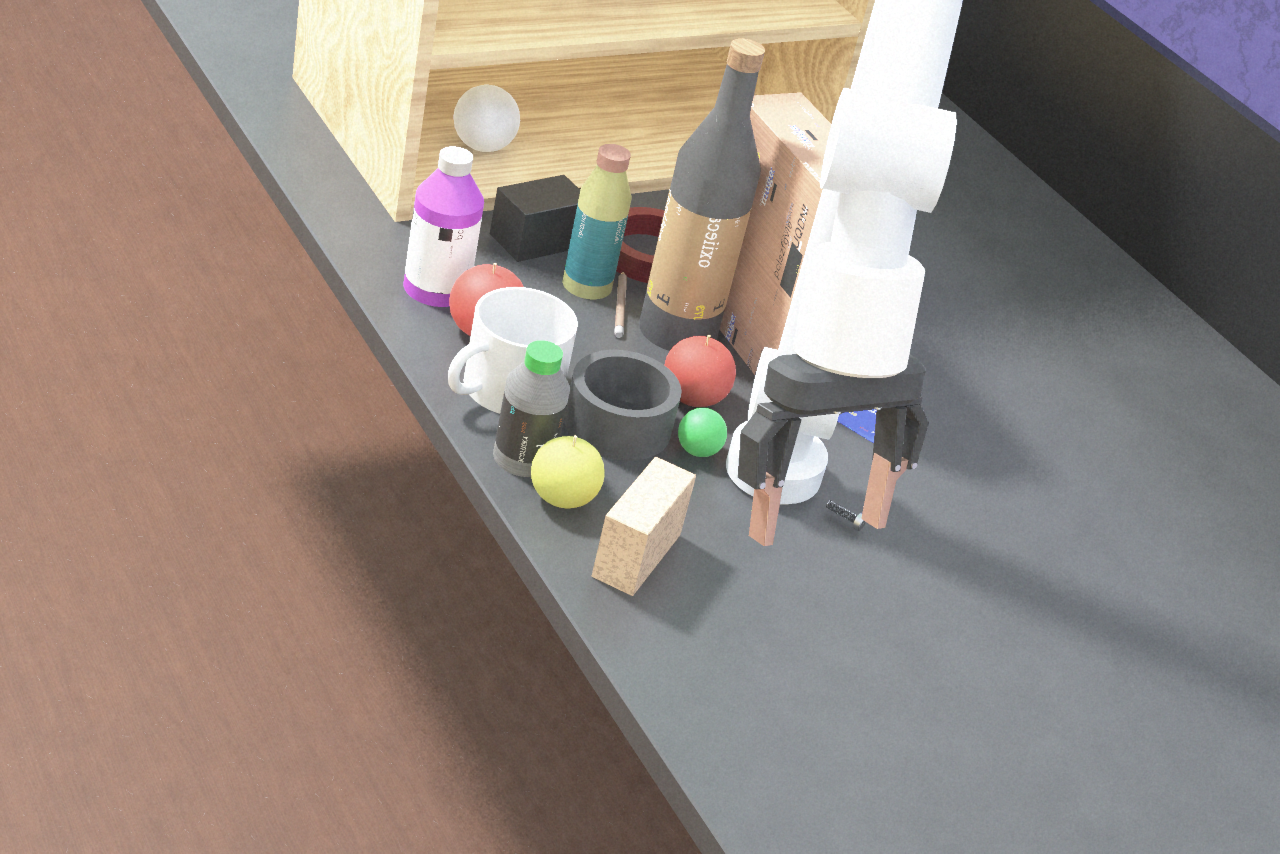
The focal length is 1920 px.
nearer of the bottle at pixel (x=599, y=225) and the point at (x=263, y=679):
The bottle at pixel (x=599, y=225)
relative depth the point at (x=562, y=178) wrt the point at (x=1203, y=616):
0.26 metres
the point at (x=616, y=392) vs the point at (x=891, y=341) farther:
The point at (x=616, y=392)
camera proximity the mug at pixel (x=513, y=324) vs the point at (x=592, y=89):
The mug at pixel (x=513, y=324)
the point at (x=604, y=427) distance from viewpoint:
1.64 metres
true distance the bottle at pixel (x=599, y=225) to the point at (x=616, y=392):
0.17 metres
Euclidean the point at (x=604, y=427)–the mug at pixel (x=513, y=324):
0.15 metres
distance from the point at (x=1203, y=616) to the point at (x=891, y=341):
0.58 metres
